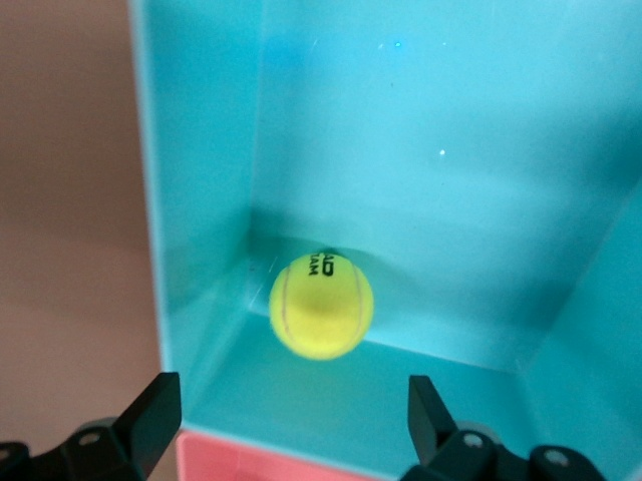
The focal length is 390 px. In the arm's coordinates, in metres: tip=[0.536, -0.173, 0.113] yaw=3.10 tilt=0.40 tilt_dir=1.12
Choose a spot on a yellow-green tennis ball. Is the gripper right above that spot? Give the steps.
Yellow-green tennis ball: pixel (322, 303)
Going straight down, the gripper lands at: (321, 298)
Error right in the picture ≈ 0.000 m
Error up in the picture ≈ -0.003 m
Picture right, in the arm's axes = (cos(yaw), sin(yaw)) = (cos(3.10), sin(3.10)) = (-0.999, 0.042)
Picture up, in the arm's axes = (-sin(yaw), cos(yaw)) = (-0.042, -0.999)
Move = error right × picture right + error up × picture up = 0.000 × (-0.999, 0.042) + (-0.003) × (-0.042, -0.999) = (0.000, 0.003) m
Target = tip + move = (0.536, -0.173) + (0.000, 0.003) = (0.536, -0.170) m
Distance to move = √(0.000² + 0.003²) = 0.003 m
Lined up (within 0.02 m)? 0.003 < 0.02, so yes
